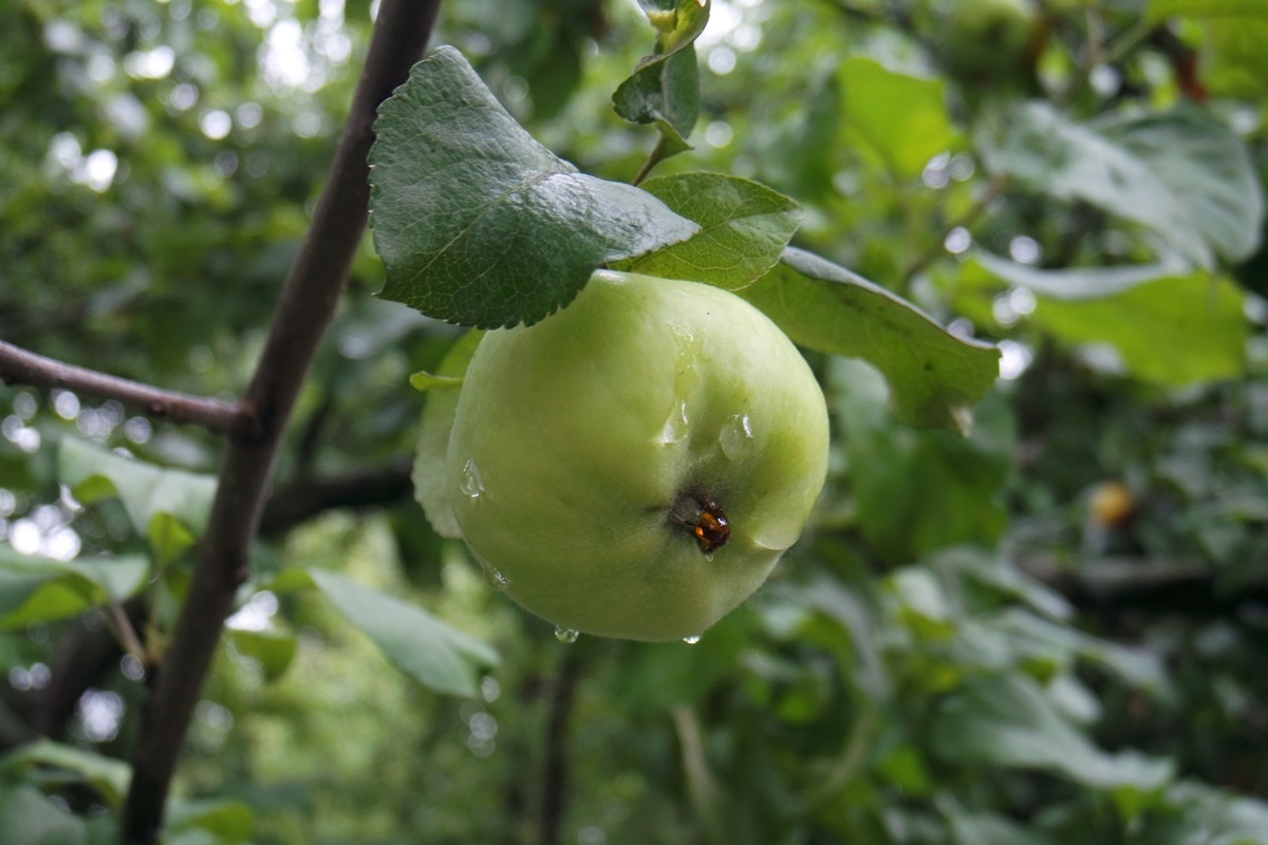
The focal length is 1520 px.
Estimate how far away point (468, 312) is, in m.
0.26
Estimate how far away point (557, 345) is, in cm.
27.2
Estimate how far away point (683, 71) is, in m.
0.32
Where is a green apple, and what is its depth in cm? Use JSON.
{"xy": [635, 457], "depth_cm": 26.9}
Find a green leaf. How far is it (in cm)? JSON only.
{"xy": [492, 207], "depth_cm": 26.3}
